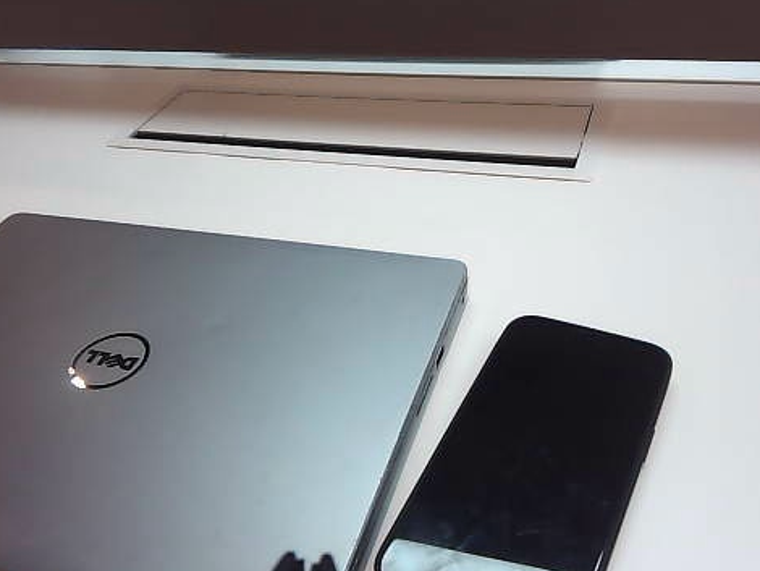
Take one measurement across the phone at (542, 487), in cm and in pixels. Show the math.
Physical size ≈ 7.8 cm
Opposite edges: (438, 448), (621, 517)
Size in the image = sqrt((621 - 438)^2 + (517 - 448)^2) = 196 px
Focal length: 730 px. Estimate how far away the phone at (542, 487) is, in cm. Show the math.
Depth = focal length * physical size / size in the image = 730 * 7.8 / 196 = 29.1 cm
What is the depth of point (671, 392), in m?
0.342
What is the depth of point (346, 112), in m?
0.615
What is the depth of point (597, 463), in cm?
30.5
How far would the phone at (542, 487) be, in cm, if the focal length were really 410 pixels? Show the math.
Depth = focal length * physical size / size in the image = 410 * 7.8 / 196 = 16.3 cm
